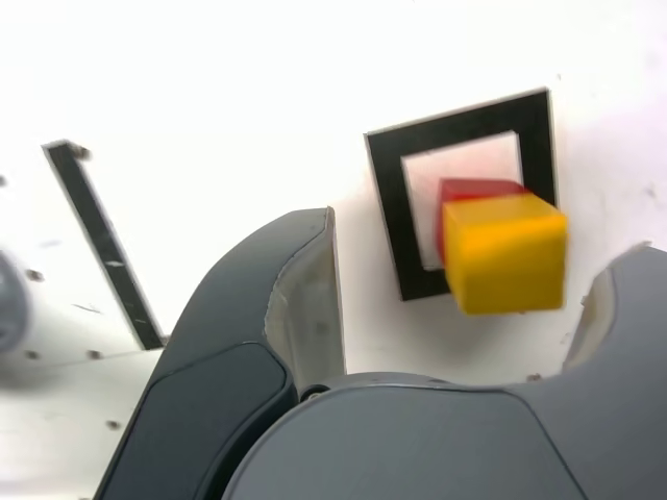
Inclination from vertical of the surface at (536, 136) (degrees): 90°
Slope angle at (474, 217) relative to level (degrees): 89°
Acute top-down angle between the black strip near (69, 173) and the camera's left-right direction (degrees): 74°
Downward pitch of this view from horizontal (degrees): 69°
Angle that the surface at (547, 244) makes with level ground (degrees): 4°
